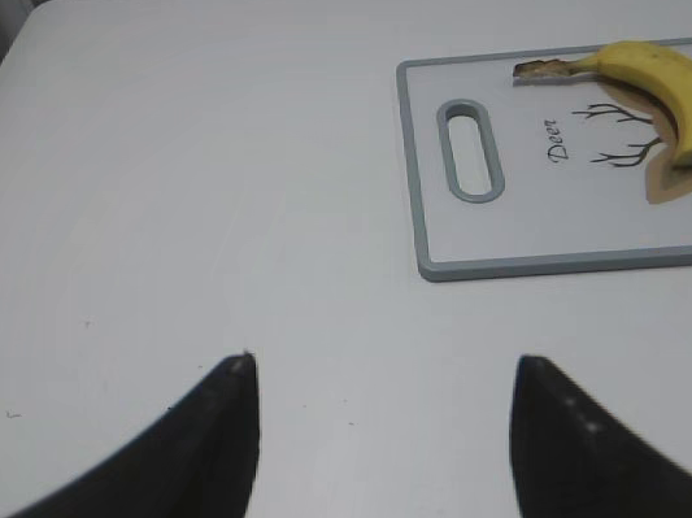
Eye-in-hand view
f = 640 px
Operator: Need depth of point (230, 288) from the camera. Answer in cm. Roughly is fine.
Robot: 42
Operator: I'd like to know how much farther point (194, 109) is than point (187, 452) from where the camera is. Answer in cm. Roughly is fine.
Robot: 45
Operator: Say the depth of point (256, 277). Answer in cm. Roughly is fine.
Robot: 43
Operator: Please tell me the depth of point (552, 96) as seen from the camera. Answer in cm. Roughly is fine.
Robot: 50
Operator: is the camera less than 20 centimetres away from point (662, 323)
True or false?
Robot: False
